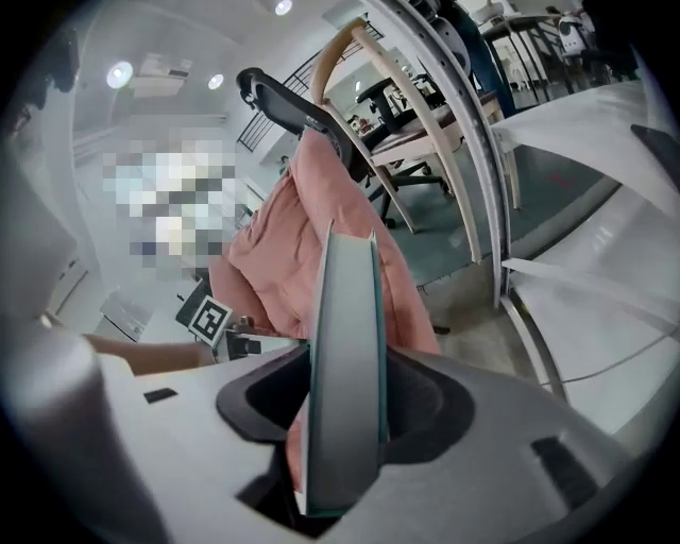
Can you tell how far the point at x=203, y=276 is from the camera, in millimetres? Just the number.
2178
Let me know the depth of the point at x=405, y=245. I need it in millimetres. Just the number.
745
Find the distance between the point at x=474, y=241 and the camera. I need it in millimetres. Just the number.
379
